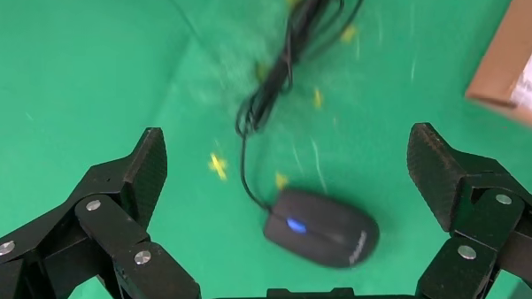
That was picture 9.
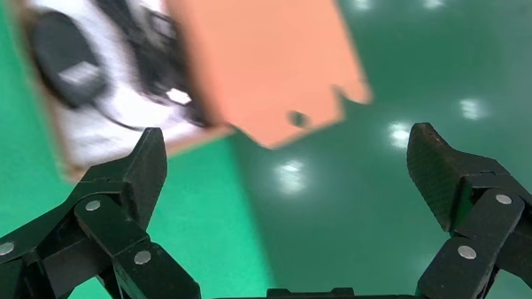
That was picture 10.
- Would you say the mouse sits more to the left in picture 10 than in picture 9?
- Yes
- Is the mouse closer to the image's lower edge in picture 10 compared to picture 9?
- No
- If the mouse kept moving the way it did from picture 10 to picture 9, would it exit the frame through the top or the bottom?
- The bottom
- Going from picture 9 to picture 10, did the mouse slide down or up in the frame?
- Up
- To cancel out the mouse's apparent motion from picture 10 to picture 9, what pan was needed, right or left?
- Right
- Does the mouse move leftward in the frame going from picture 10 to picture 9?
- No
